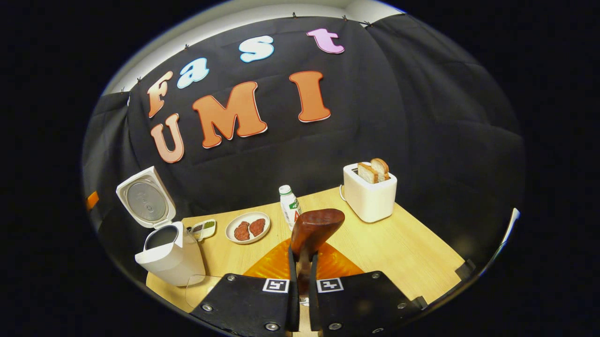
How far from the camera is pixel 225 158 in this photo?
2.263ft

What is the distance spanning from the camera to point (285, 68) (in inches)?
21.64

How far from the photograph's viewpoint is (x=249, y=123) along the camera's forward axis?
25.22 inches

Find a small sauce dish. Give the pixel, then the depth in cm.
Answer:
(202,229), 55.9 cm

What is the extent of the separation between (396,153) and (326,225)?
2.926ft

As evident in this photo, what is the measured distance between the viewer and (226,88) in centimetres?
55.4

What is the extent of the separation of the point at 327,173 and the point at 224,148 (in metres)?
0.55

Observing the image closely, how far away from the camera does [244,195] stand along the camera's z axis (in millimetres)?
777

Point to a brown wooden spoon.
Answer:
(317, 229)

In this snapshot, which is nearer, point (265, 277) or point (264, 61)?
point (265, 277)

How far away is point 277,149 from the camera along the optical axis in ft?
2.31

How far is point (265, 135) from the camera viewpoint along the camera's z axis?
0.67 m

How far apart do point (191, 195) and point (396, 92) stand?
1439mm

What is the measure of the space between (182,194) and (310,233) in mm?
1047

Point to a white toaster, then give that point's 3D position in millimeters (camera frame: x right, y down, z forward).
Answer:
(369, 194), at (188, 72, 377)

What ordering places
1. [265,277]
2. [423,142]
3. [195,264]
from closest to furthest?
[265,277]
[195,264]
[423,142]

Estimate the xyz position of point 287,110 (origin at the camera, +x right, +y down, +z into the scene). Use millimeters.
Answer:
(-67, -321, 637)

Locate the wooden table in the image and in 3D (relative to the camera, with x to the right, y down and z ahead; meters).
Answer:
[413, 253], at (0.294, 0.245, 0.249)

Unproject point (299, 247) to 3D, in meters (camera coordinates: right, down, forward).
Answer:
(-0.001, 0.058, 0.088)

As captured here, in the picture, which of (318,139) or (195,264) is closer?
(195,264)

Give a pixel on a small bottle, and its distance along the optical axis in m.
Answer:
[289,206], 0.438 m

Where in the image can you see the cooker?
[164, 255]

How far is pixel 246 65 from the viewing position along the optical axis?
520mm
